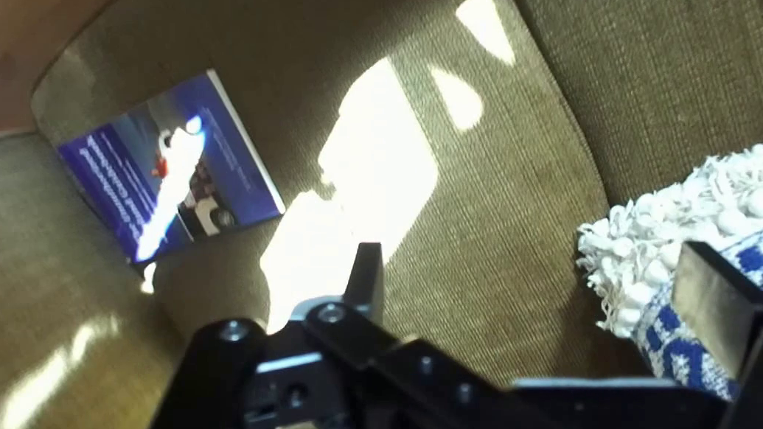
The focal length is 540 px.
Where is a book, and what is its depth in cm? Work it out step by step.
Location: (166, 168)
Endpoints: (134, 107), (202, 238)
Apparent span = √((202 - 134)² + (238 - 107)²) = 148 px
Physical span ≈ 15.2 cm
Depth = focal length × physical span / apparent span = 540 × 15.2 / 148 = 55.5 cm
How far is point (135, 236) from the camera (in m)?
0.621
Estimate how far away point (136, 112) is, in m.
0.559
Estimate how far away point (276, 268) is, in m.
0.576
